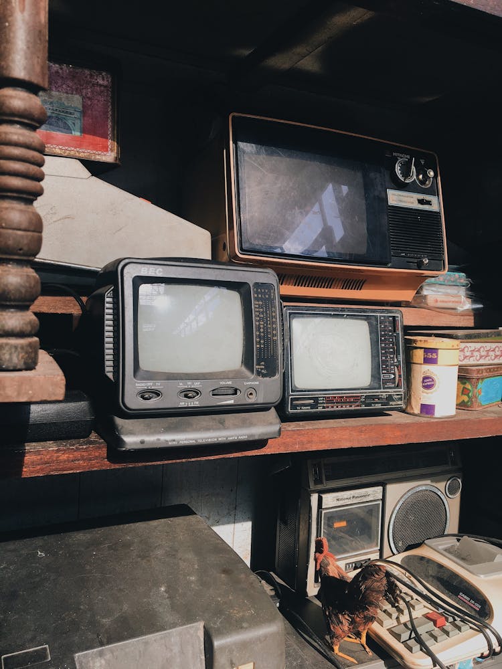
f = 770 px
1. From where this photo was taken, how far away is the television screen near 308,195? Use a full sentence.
The television screen near 308,195 has a depth from the camera of 97.0 cm.
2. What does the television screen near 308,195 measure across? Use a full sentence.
The true width of the television screen near 308,195 is 22.9 cm.
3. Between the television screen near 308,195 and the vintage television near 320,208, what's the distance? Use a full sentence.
Taking depth into account, the television screen near 308,195 and the vintage television near 320,208 are 2.3 cm apart.
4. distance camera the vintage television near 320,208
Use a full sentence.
The depth at the vintage television near 320,208 is 97.6 cm.
